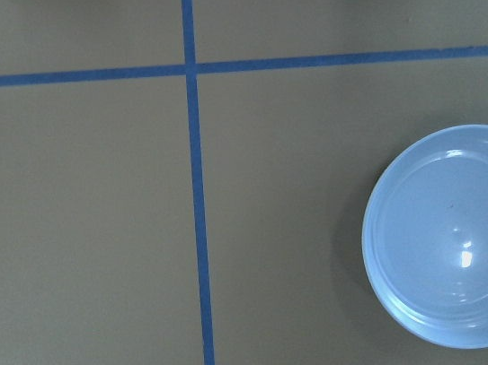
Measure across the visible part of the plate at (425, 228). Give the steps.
Physical size ≈ 18.1 cm
Edges: (425, 137), (425, 339)
Size in pixels = 339 - 137 = 202 px
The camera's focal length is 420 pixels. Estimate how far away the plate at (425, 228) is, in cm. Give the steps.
Distance = focal length · physical size / size in pixels = 420 · 18.1 / 202 = 37.6 cm
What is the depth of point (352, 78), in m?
0.387
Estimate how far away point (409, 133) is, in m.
0.392
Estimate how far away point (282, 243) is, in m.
0.391
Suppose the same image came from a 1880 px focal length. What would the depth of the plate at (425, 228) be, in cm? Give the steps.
Distance = focal length · physical size / size in pixels = 1880 · 18.1 / 202 = 168.5 cm
